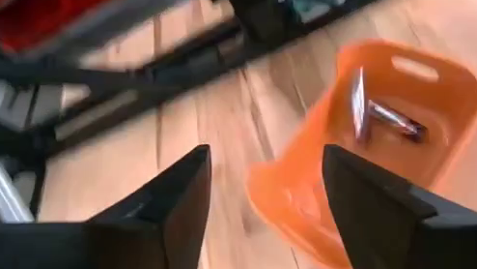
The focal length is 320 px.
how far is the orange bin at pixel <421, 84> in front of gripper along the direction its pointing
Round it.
0.14 metres
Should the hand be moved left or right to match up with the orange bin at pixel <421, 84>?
Right
